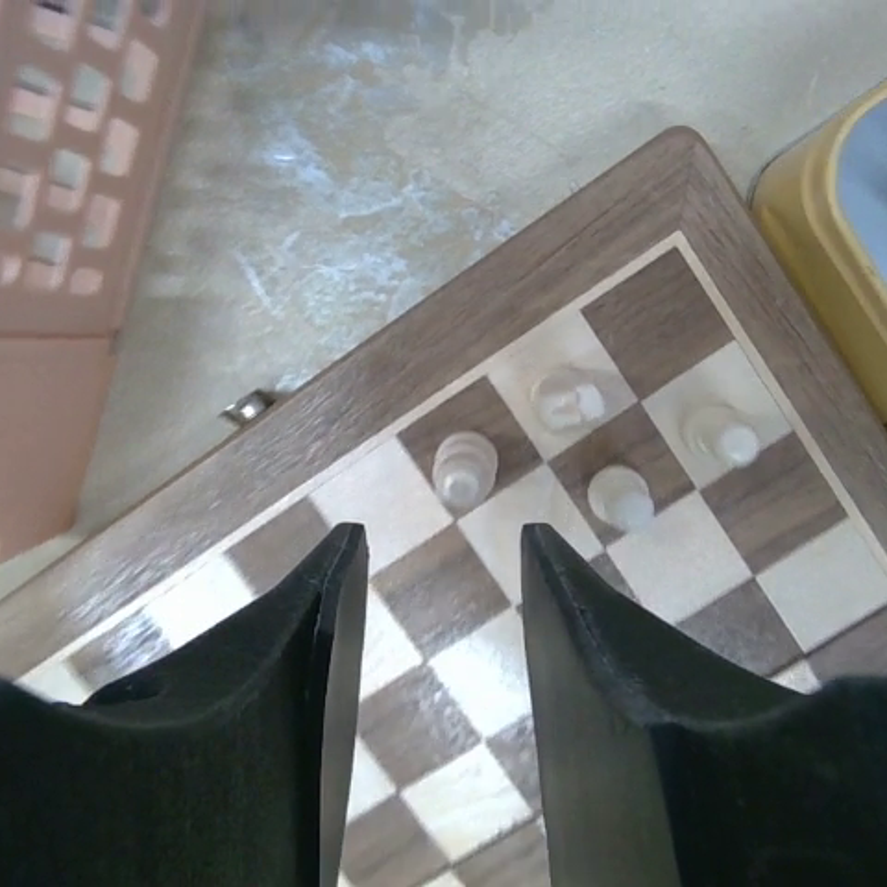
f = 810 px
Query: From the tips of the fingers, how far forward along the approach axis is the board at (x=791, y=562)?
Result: 3.5 centimeters
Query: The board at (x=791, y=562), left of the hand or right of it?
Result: Right
